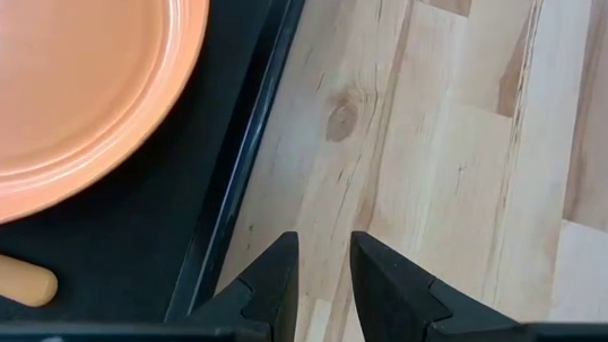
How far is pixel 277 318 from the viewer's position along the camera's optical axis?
0.195ft

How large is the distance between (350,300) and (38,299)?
0.538 ft

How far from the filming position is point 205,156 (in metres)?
0.212

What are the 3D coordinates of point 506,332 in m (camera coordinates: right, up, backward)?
(0.023, -0.018, -0.040)

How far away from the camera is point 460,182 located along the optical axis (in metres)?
0.233

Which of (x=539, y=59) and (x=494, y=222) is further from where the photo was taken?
(x=539, y=59)

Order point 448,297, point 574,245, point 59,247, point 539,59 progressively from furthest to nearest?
point 539,59 > point 574,245 > point 59,247 > point 448,297

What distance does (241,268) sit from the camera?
0.204m

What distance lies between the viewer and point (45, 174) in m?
0.190

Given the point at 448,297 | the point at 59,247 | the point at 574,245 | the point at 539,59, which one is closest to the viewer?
the point at 448,297

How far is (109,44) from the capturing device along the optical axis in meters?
0.217

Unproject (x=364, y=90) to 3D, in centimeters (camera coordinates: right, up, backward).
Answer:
(3.9, 5.1, -23.8)

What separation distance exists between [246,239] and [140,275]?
6.0 cm

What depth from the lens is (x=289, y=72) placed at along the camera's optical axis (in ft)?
0.768

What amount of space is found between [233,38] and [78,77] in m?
0.094

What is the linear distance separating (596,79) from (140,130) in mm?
303

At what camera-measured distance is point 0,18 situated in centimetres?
21.2

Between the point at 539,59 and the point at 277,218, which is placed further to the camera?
the point at 539,59

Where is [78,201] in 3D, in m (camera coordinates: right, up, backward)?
(-0.124, -0.017, -0.196)

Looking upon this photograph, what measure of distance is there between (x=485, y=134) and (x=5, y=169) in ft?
0.940

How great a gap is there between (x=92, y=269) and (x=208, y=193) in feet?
0.239

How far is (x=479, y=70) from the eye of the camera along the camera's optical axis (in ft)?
0.830
